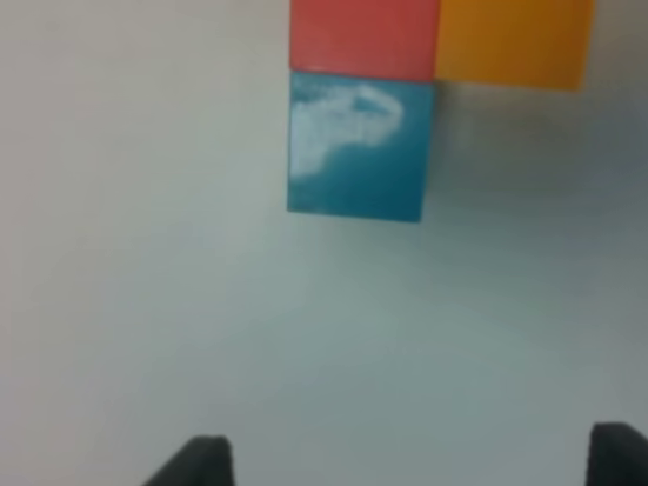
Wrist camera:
Q: Reading the image line by line, starting at the top like a page of text, which of the red block at (351, 38) or the blue block at (359, 130) comes later?
A: the blue block
Q: Moving sideways at a steady speed, the orange block at (500, 41) would exit the picture slowest by heading which way, right or left?
A: left
Q: When pixel columns are numbered from the right, which object has the smaller column index, the orange block at (500, 41) or the red block at (351, 38)?
A: the orange block
